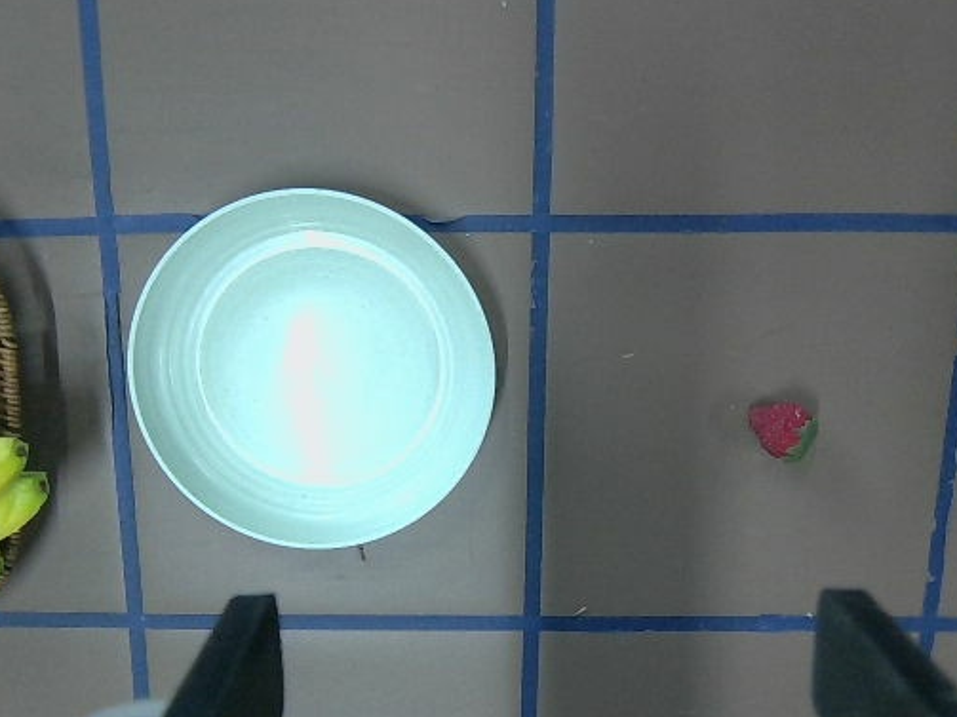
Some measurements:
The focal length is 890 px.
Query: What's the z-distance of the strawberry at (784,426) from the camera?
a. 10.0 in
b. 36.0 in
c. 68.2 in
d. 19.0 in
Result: d.
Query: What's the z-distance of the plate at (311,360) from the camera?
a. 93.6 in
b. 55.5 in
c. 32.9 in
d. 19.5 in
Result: d.
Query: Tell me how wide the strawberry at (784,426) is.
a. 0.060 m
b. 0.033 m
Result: b.
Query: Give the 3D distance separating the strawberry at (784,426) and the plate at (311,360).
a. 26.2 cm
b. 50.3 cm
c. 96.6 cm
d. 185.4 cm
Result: a.
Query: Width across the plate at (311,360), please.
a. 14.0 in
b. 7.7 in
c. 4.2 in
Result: b.
